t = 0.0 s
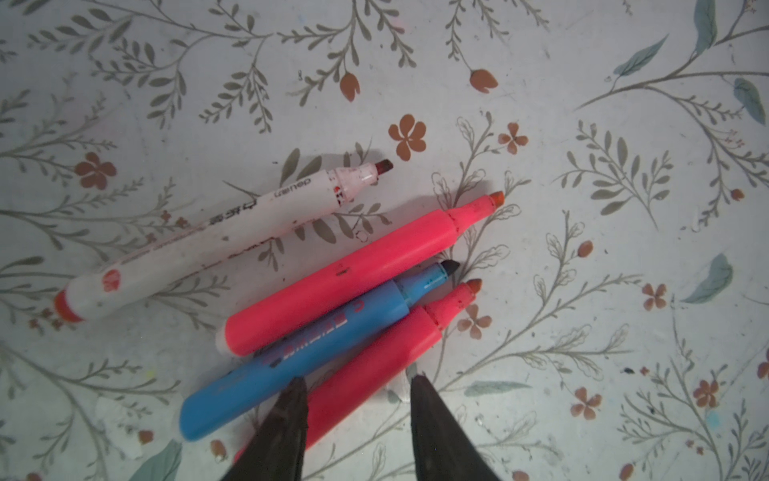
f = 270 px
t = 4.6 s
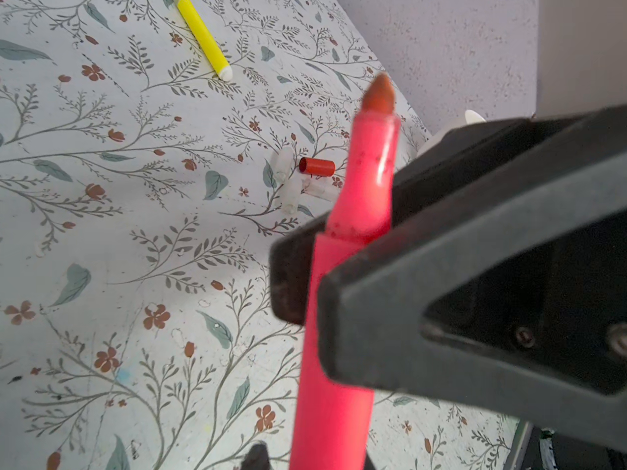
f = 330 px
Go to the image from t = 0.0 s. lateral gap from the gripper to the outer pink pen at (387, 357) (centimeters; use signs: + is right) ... +1.0
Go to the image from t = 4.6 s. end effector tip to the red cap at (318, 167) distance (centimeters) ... 30.3
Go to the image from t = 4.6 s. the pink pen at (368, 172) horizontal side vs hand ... right
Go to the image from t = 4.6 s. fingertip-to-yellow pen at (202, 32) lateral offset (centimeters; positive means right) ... -10.6
